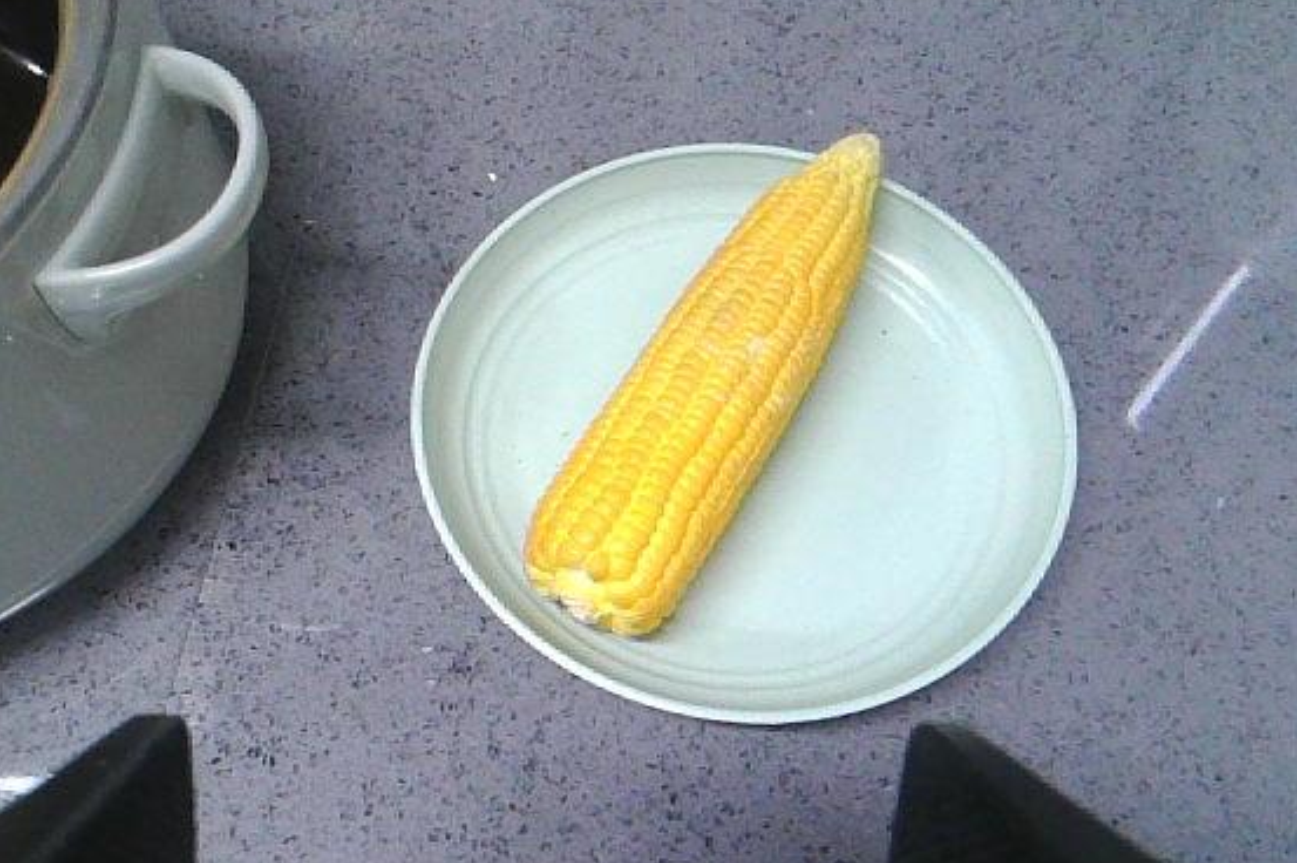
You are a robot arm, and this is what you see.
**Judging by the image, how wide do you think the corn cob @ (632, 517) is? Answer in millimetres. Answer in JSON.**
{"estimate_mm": 45}

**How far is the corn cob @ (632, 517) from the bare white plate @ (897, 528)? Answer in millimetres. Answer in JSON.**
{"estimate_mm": 92}

